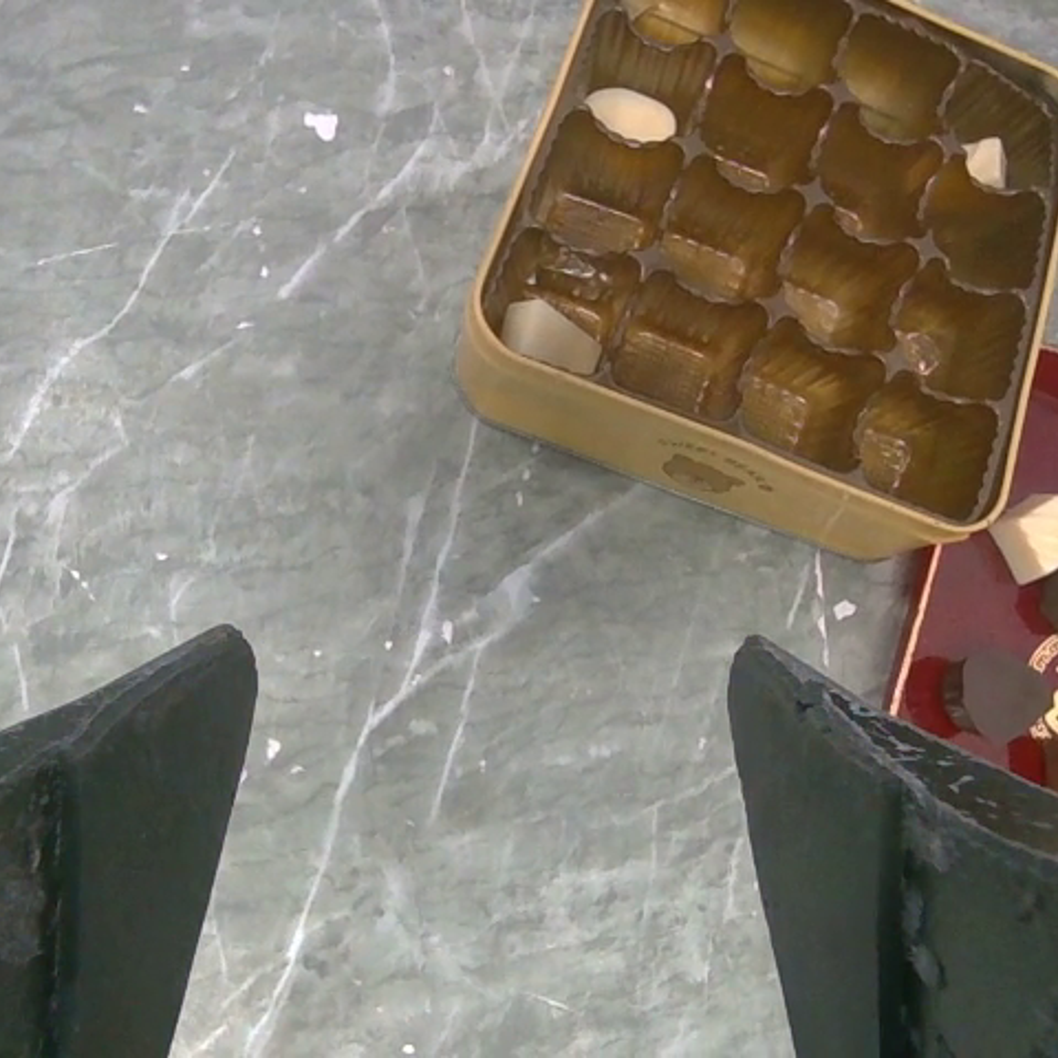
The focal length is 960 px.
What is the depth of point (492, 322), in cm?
30.2
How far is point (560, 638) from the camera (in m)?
0.33
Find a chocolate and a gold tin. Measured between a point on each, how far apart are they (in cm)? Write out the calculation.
Chocolate: at (999, 695), depth ≈ 32.9 cm
Gold tin: at (805, 281), depth ≈ 32.7 cm
Offset in the image plane ≈ 15.9 cm
Depth offset = 32.9 - 32.7 = 0.2 cm
Straight-line distance = √(offset in the image plane² + depth offset²) = √(15.9² + 0.2²) = 15.9 cm
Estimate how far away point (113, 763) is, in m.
0.10
